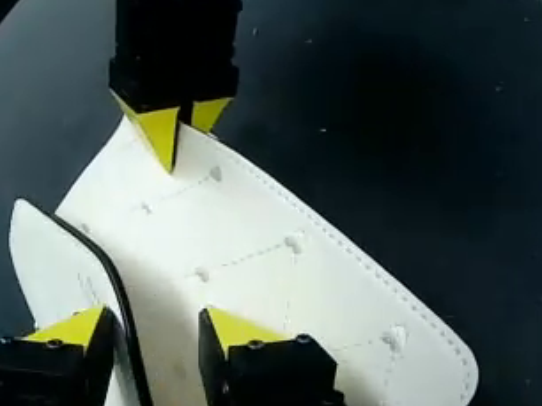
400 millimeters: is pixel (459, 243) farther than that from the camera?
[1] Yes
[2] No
2
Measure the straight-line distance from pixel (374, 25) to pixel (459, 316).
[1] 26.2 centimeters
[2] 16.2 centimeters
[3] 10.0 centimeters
2
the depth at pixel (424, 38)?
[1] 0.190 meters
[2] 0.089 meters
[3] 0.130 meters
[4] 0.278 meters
1
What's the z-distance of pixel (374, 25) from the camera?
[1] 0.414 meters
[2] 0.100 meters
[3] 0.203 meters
3
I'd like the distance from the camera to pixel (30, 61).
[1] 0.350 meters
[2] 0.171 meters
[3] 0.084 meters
1
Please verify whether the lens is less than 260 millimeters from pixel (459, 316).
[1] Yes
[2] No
1
